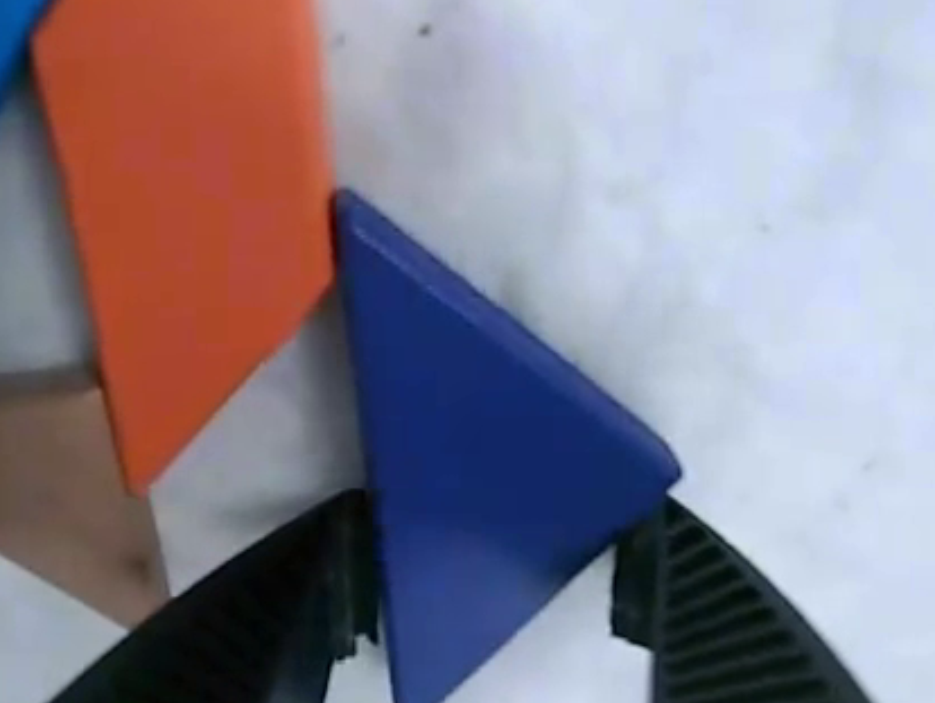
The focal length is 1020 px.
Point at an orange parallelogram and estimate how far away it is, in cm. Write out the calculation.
Location: (175, 53)
Endpoints: (67, 173), (327, 145)
Apparent size = sqrt((327 - 67)^2 + (173 - 145)^2) = 262 px
True size ≈ 2.4 cm
Depth = focal length * true size / apparent size = 1020 * 2.4 / 262 = 9.3 cm
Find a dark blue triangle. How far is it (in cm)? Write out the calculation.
Location: (511, 469)
Endpoints: (366, 464), (646, 428)
Apparent size = sqrt((646 - 366)^2 + (464 - 428)^2) = 282 px
True size ≈ 3.0 cm
Depth = focal length * true size / apparent size = 1020 * 3.0 / 282 = 10.9 cm
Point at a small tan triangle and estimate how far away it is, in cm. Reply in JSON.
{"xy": [10, 457], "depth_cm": 10.8}
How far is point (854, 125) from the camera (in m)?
0.10
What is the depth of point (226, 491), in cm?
11.9
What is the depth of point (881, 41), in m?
0.10
